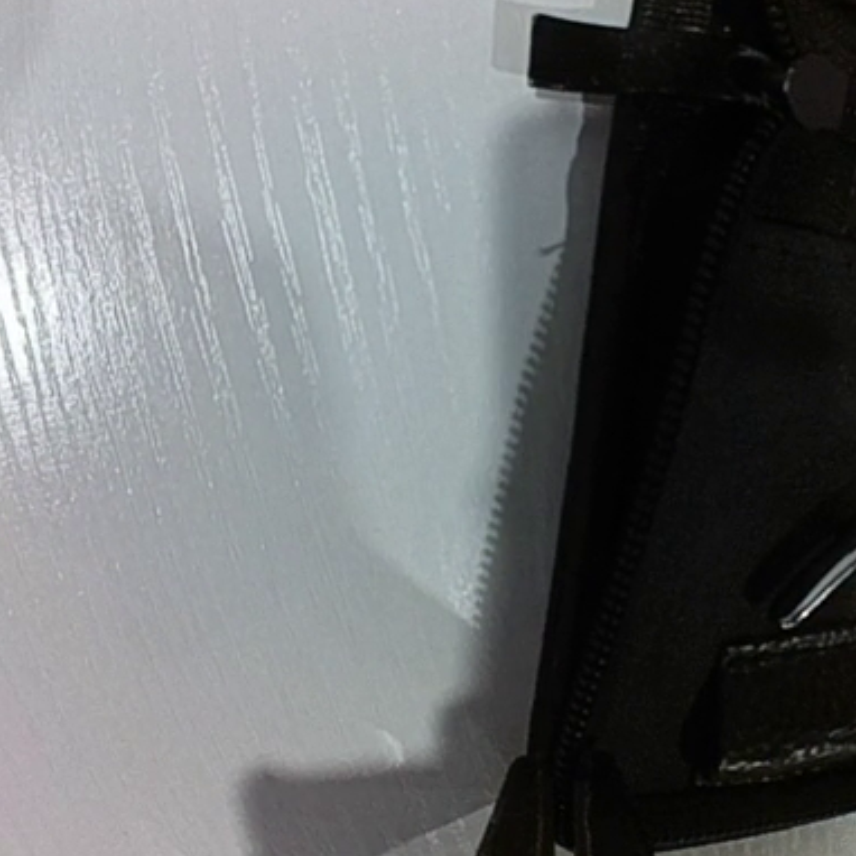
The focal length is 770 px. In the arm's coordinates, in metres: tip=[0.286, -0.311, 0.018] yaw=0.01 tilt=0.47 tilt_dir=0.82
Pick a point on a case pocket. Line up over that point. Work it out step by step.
Case pocket: pixel (843, 283)
Spot straight below the gripper: (534, 760)
Error right in the picture: about 0.038 m
Error up in the picture: about 0.065 m
Picture right, in the arm's axes = (cos(yaw), sin(yaw)) = (cos(0.01), sin(0.01)) = (1.000, 0.010)
Picture up, in the arm's axes = (-sin(yaw), cos(yaw)) = (-0.010, 1.000)
Move = error right * picture right + error up * picture up = 0.038 * (1.000, 0.010) + 0.065 * (-0.010, 1.000) = (0.037, 0.065) m
New position = tip + move = (0.286, -0.311) + (0.037, 0.065) = (0.323, -0.246) m
Length of the move = sqrt(0.037^2 + 0.065^2) = 0.075 m
Lined up before the move (within 0.02 m)? 0.075 >= 0.02, so no
